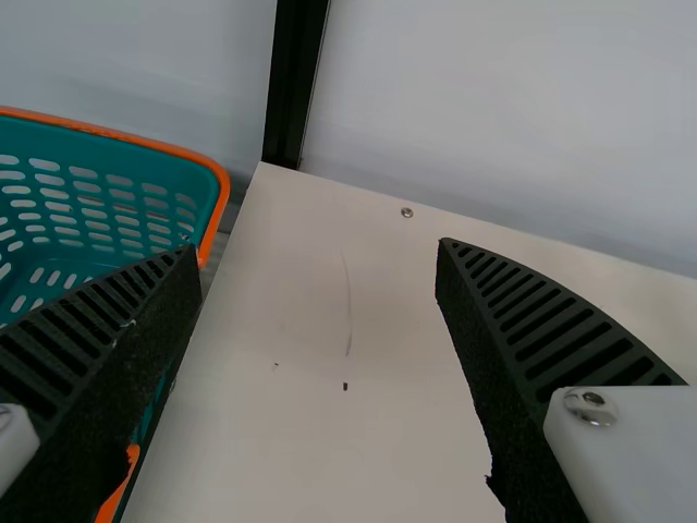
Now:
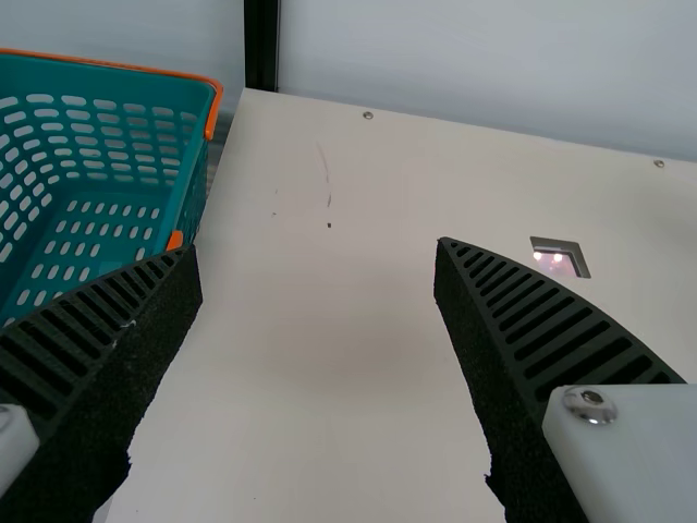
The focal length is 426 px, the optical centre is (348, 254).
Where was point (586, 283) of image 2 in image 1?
hidden
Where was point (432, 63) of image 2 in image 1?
[492, 154]
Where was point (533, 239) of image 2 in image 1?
hidden
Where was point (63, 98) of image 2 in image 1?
[32, 161]
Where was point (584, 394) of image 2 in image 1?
on the gripper
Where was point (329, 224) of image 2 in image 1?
[346, 382]
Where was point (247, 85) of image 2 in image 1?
[264, 158]
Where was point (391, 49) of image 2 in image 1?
[444, 133]
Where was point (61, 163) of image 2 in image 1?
[27, 228]
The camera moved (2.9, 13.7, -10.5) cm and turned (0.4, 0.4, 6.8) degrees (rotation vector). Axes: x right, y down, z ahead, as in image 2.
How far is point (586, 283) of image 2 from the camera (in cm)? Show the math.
In image 1: hidden, so can't triangulate
Depth by eye ~ 45.4 cm
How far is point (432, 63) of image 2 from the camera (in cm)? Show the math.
In image 1: (492, 154)
Lens distortion: small
Corrected for the turn = (492, 154) rotated by (-0.4, -0.4, -6.8) degrees = (476, 141)
Shift in y = 141 - 63 = 78 px
Pixels from centre = 141 - 254 = -113 px
Depth = (focal length * move down - pixels from centre * move ahead) / shift = (426 * 13.7 - (-113) * (-10.5)) / 78 = (5836.2 - 1186.5) / 78 = 4649.7 / 78 = 59.6 cm
